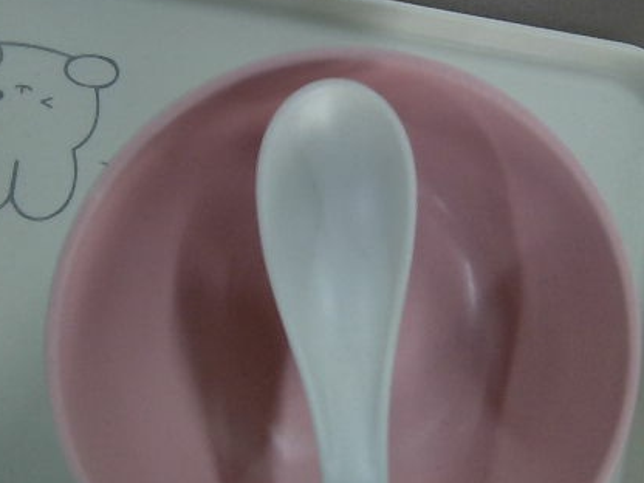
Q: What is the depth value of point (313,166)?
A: About 18.0 cm
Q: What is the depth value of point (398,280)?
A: About 17.7 cm
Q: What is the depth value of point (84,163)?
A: About 24.9 cm
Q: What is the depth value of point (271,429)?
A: About 23.5 cm
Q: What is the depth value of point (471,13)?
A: About 26.7 cm
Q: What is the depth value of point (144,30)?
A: About 25.0 cm
